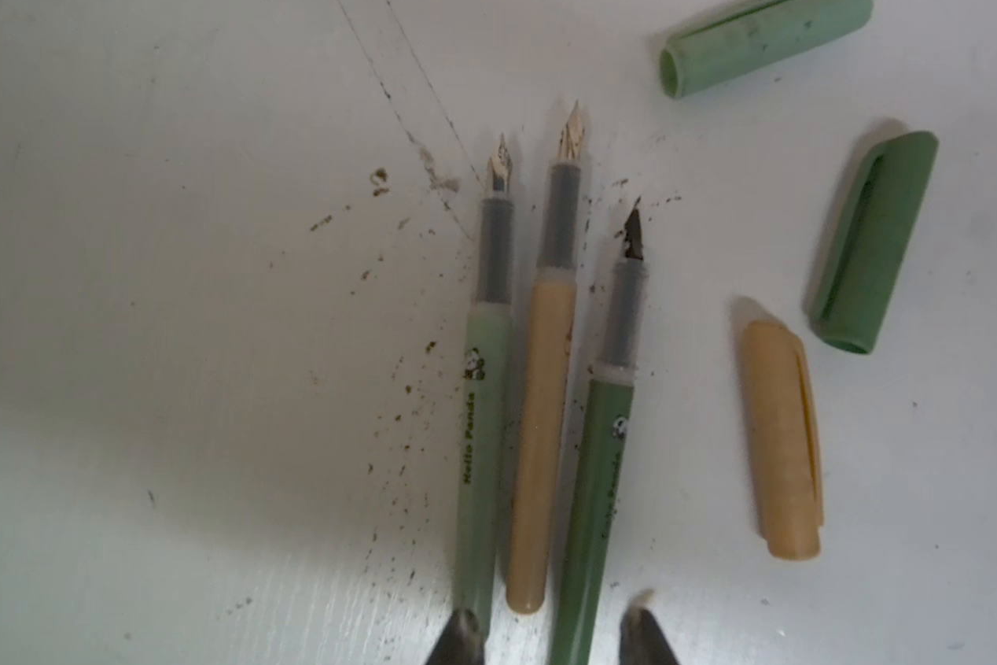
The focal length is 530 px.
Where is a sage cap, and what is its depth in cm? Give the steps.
Position in the image: (764, 38)
Edge pixels: (751, 0), (775, 62)
Apparent size = √((775 − 751)² + (62 − 0)²) = 66 px
Actual size ≈ 1.8 cm
Depth = focal length × actual size / apparent size = 530 × 1.8 / 66 = 14.5 cm
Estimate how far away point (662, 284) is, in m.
0.14
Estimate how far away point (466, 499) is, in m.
0.14
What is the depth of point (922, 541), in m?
0.14
